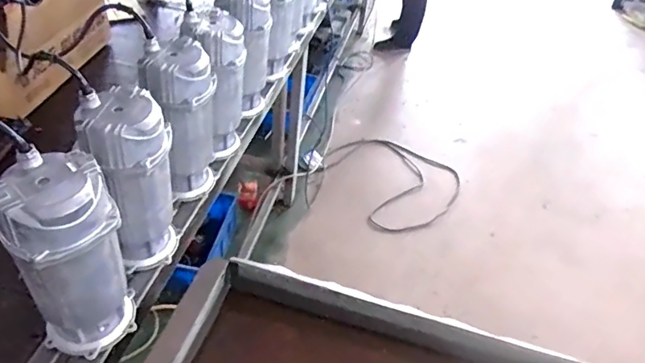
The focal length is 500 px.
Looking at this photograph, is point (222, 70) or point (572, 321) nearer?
point (222, 70)

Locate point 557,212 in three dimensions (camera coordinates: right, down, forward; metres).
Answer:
(1.165, 0.153, 2.526)

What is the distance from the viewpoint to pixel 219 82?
0.957 meters

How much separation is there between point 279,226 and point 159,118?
1457mm

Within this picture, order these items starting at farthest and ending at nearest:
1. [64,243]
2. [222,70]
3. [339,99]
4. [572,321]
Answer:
1. [339,99]
2. [572,321]
3. [222,70]
4. [64,243]

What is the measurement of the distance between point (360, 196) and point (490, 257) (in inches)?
23.78

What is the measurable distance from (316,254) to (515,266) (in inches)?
32.63

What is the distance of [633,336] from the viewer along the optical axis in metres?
1.946

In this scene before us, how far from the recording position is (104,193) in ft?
2.063

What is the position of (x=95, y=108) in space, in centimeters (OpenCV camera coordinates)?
(-33.1, -10.7, 71.7)

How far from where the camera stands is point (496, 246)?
2.189 meters

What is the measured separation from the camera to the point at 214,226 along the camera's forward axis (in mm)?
2029

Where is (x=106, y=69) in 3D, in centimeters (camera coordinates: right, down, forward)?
(-61.5, -31.9, 140.4)

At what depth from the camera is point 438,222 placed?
7.276 feet

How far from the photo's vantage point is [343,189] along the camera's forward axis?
90.27 inches

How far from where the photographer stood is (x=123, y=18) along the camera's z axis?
1588 millimetres

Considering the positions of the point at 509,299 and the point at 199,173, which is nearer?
the point at 199,173

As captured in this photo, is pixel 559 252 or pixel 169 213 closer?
pixel 169 213

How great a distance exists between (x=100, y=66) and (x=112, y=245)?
0.998 meters

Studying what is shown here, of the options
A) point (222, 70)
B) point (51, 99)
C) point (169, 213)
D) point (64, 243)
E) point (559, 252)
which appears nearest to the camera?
point (64, 243)

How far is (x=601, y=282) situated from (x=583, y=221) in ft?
1.384

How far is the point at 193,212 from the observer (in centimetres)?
98.9

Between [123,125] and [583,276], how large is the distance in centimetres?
208.1
